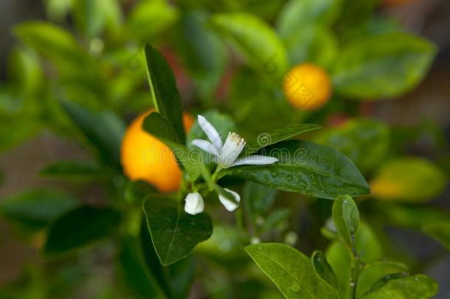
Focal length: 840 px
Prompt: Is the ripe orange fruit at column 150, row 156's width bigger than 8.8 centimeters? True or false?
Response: false

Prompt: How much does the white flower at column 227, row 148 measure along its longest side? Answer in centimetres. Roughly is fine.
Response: 3 centimeters

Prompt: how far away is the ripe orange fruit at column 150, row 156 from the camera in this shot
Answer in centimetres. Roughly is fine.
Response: 37 centimeters

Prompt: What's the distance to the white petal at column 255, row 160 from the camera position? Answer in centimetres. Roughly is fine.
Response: 31 centimeters

